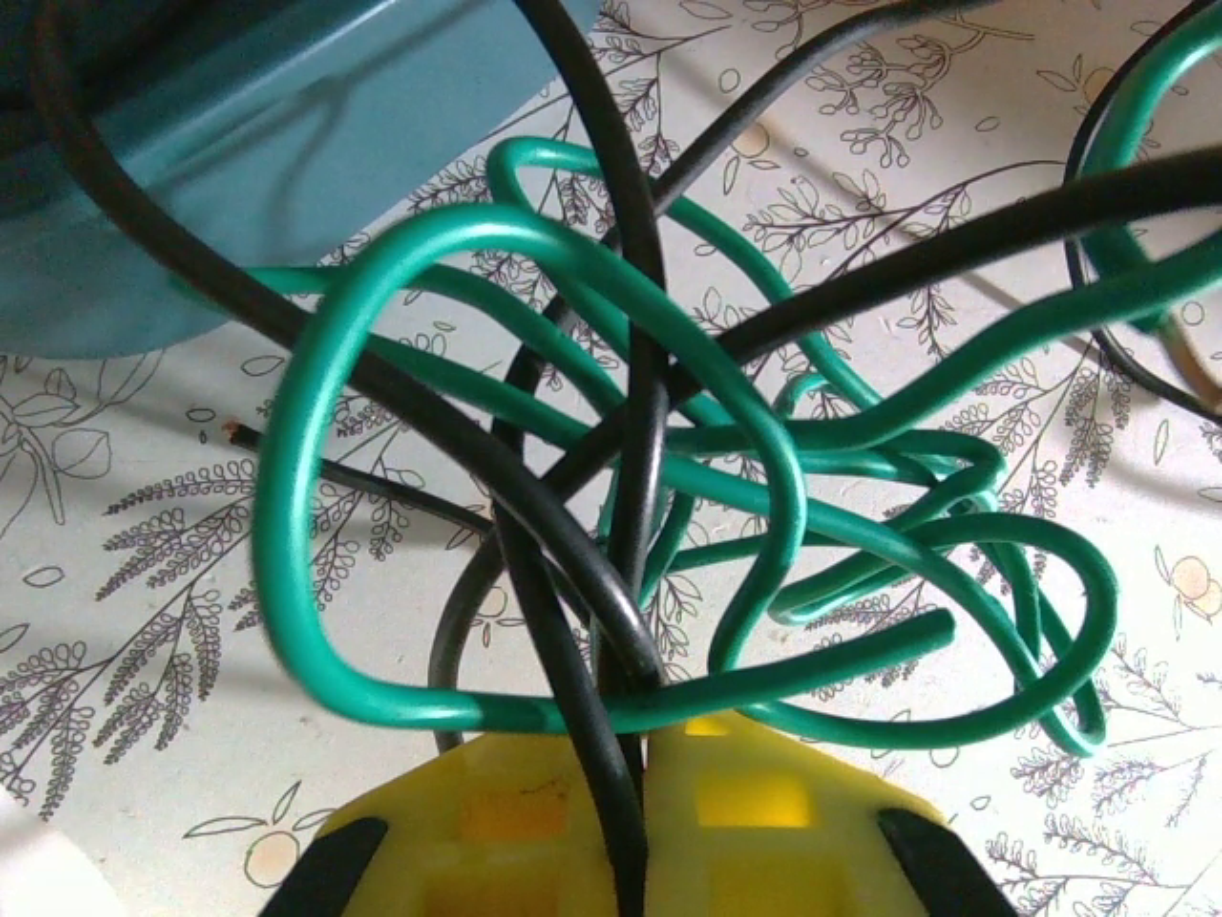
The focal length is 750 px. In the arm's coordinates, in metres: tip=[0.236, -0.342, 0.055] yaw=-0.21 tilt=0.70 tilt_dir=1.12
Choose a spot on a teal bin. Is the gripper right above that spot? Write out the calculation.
Teal bin: at (252, 71)
Going straight down, the gripper lands at: (589, 704)
Error right in the picture ≈ -0.043 m
Error up in the picture ≈ 0.066 m
Picture right, in the arm's axes = (cos(yaw), sin(yaw)) = (cos(-0.21), sin(-0.21)) = (0.978, -0.208)
Picture up, in the arm's axes = (-sin(yaw), cos(yaw)) = (0.208, 0.978)
Move = error right × picture right + error up × picture up = -0.043 × (0.978, -0.208) + 0.066 × (0.208, 0.978) = (-0.028, 0.073) m
Goal = tip + move = (0.236, -0.342) + (-0.028, 0.073) = (0.208, -0.269) m
Distance to move = √((-0.028)² + 0.073²) = 0.078 m
Lined up (within 0.02 m)? 0.078 ≥ 0.02, so no
